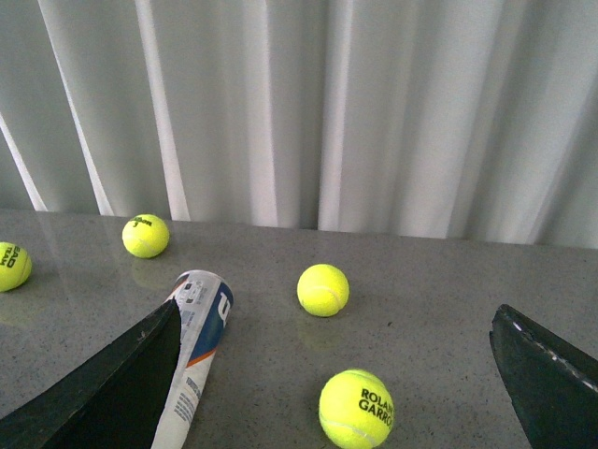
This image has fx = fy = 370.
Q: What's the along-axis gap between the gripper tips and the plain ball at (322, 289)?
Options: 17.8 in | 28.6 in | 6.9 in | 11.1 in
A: 11.1 in
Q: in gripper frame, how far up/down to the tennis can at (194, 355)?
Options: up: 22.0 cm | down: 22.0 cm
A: down: 22.0 cm
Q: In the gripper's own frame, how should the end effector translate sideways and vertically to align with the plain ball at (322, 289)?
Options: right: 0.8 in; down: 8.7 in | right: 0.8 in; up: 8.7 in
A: right: 0.8 in; down: 8.7 in
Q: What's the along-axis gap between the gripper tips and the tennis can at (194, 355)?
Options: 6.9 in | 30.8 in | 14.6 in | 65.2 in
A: 6.9 in
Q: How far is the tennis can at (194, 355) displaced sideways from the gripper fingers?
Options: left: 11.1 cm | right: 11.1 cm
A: left: 11.1 cm
